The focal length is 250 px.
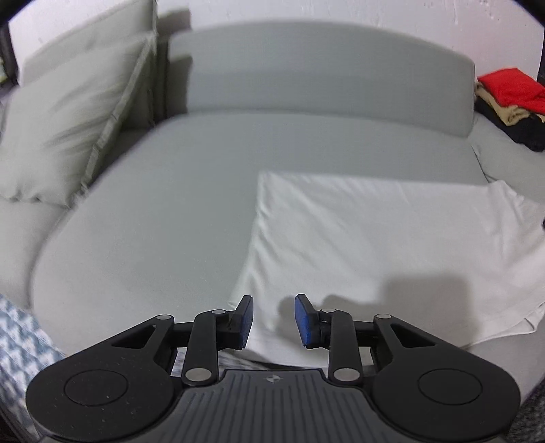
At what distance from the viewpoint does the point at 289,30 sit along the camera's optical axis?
46.0cm

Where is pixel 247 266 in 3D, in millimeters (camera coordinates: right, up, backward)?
(-28, -24, -238)

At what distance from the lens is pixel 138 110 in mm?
544

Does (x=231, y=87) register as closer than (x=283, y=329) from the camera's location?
No

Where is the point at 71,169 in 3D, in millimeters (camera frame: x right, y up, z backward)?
(-409, 141, -369)

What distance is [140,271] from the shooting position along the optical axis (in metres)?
0.247

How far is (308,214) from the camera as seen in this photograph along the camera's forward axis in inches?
11.65

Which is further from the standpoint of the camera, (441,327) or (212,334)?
(441,327)

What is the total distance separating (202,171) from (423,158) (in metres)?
0.396

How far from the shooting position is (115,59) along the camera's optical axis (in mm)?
382

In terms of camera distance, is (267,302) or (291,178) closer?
(267,302)

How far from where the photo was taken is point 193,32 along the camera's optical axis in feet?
1.616

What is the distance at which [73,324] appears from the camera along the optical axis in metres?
0.205

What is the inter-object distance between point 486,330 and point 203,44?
2.606 ft

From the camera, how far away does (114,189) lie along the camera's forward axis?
37.6cm

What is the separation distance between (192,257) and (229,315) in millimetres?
166

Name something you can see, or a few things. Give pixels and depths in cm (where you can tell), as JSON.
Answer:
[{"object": "blue-white patterned rug", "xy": [20, 334]}, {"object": "white garment", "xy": [381, 238], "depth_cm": 26.9}, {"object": "grey sofa seat", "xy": [163, 218], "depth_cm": 30.8}]

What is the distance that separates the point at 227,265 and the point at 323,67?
0.522 meters
